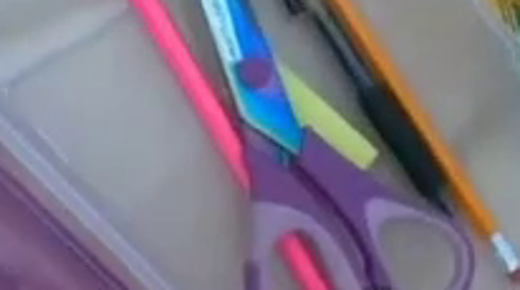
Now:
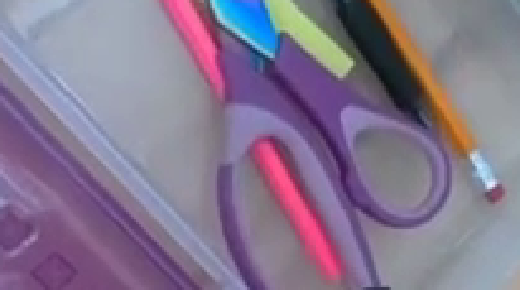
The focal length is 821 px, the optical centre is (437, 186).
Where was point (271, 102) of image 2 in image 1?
[295, 196]
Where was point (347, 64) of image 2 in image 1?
[370, 154]
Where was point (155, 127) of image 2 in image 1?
[181, 222]
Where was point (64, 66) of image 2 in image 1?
[91, 165]
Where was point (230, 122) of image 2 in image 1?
[257, 219]
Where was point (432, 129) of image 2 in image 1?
[454, 214]
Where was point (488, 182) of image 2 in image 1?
[510, 263]
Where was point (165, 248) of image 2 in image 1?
out of view
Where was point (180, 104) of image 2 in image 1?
[205, 198]
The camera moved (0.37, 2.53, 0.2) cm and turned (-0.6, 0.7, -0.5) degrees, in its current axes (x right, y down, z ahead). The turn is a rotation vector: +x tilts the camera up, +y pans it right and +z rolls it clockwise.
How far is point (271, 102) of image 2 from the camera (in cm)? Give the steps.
In image 1: (295, 196)
Lens distortion: small
Without the rotation = (295, 196) rotated by (0.6, -0.7, 0.5) degrees = (285, 186)
Disparity in y = 186 − 102 = 84 px
Pixels from centre = 186 − 186 = 0 px
Depth = (focal length × move down − pixels from centre × move ahead) / disparity = (821 × 2.53 − 0 × 0.2) / 84 = (2077.13 − 0) / 84 = 2077.13 / 84 = 24.7 cm
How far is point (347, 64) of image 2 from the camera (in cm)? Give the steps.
In image 1: (370, 154)
Lens distortion: small
Without the rotation = (370, 154) rotated by (0.6, -0.7, 0.5) degrees = (360, 145)
Disparity in y = 145 − 64 = 81 px
Pixels from centre = 145 − 186 = -41 px
Depth = (focal length × move down − pixels from centre × move ahead) / disparity = (821 × 2.53 − (-41) × 0.2) / 81 = (2077.13 − (-8.2)) / 81 = 2085.33 / 81 = 25.7 cm
